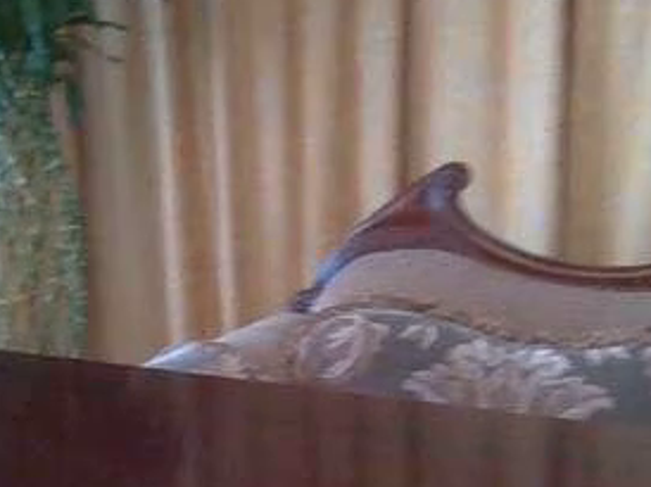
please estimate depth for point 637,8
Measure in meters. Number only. 2.152
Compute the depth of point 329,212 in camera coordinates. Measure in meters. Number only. 2.534
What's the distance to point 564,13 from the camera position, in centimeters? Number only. 217.6
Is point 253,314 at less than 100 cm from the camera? No
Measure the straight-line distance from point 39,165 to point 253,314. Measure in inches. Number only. 30.4
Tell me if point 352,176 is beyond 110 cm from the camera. Yes
